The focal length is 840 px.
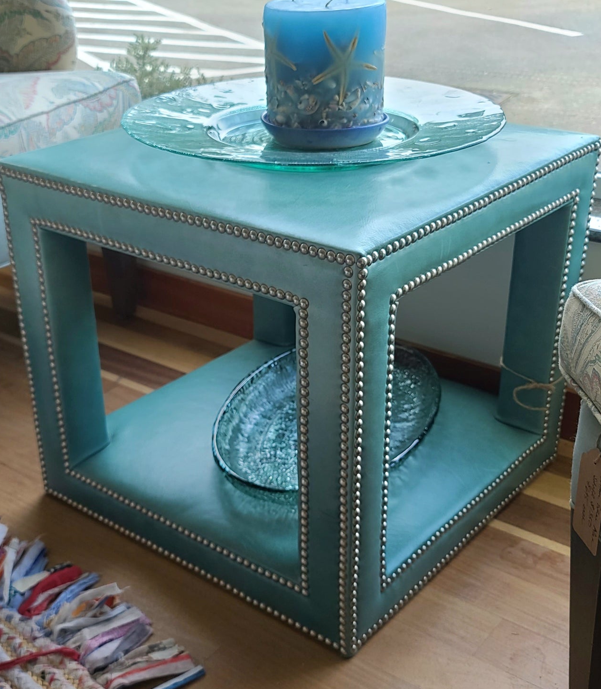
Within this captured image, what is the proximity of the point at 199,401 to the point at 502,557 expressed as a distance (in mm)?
460

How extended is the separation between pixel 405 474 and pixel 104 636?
0.39m

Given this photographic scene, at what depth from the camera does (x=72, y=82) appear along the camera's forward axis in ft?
4.38

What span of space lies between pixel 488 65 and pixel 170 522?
89 cm

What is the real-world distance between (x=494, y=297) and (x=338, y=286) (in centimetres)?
62

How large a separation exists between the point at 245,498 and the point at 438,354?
0.48m

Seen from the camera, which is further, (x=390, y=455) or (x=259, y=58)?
(x=259, y=58)

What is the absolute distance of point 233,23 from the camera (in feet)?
5.18

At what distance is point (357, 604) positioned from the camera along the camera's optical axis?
32.5 inches

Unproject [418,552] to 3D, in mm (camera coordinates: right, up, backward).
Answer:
(127, -223, -903)

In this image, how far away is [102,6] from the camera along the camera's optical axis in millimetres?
1747

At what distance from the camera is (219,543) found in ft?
3.03

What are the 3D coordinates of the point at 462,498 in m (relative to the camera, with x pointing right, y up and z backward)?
(0.19, -0.18, -0.98)

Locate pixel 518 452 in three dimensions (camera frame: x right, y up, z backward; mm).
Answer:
(280, -139, -1079)

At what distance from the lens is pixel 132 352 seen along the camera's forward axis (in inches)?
58.3

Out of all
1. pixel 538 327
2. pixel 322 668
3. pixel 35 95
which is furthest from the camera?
pixel 35 95

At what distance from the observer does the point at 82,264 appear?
97 centimetres

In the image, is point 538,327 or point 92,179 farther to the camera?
point 538,327

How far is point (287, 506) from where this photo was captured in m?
0.96

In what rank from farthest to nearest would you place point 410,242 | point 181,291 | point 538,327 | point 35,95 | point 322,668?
1. point 181,291
2. point 35,95
3. point 538,327
4. point 322,668
5. point 410,242

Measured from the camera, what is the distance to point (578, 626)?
71 centimetres

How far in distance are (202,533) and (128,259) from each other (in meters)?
0.76

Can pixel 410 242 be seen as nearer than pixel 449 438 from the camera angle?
Yes
